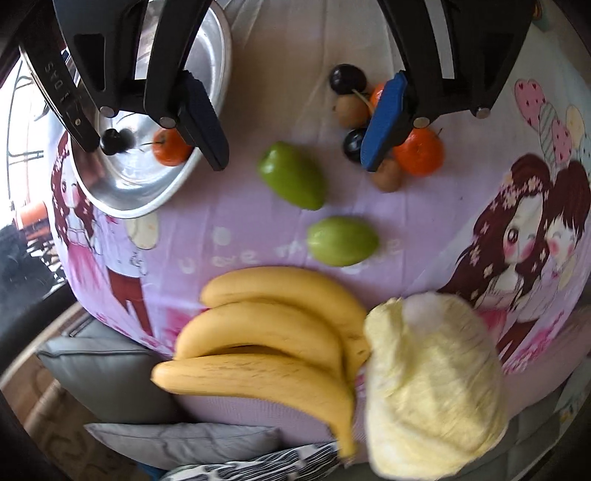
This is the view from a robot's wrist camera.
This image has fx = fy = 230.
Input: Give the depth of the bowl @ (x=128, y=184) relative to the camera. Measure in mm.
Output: 188
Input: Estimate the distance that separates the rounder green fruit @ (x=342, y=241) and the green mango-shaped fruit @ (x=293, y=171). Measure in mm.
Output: 59
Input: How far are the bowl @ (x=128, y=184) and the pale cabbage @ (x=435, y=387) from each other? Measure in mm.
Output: 301
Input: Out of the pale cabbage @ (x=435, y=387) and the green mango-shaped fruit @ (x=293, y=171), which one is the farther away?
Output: green mango-shaped fruit
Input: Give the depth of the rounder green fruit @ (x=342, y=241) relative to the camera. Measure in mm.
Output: 157
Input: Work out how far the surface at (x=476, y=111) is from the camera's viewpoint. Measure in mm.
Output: 61
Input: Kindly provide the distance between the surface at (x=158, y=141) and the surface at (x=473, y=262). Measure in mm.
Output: 306
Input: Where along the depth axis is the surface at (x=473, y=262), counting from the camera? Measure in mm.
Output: 174
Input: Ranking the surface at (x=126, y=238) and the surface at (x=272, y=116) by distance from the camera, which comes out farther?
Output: surface at (x=126, y=238)
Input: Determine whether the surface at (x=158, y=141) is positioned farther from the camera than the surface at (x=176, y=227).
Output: nope
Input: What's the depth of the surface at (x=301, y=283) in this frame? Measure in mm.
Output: 181
